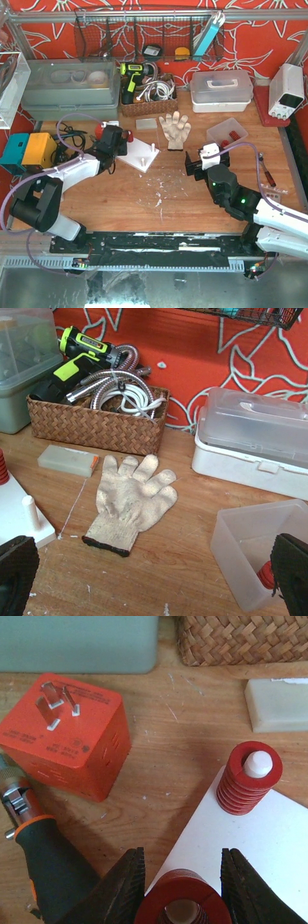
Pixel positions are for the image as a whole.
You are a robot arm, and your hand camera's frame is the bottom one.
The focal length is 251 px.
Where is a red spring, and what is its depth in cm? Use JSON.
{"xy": [181, 896], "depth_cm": 7.6}
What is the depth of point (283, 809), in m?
0.181
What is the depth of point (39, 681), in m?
0.164
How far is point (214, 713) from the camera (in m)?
0.231
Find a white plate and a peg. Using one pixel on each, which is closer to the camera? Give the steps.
White plate: pixel (305, 853), depth ≈ 17.0 cm
Peg: pixel (256, 763), depth ≈ 13.0 cm
Comparison: 13.0 < 17.0
Closer to the camera: peg
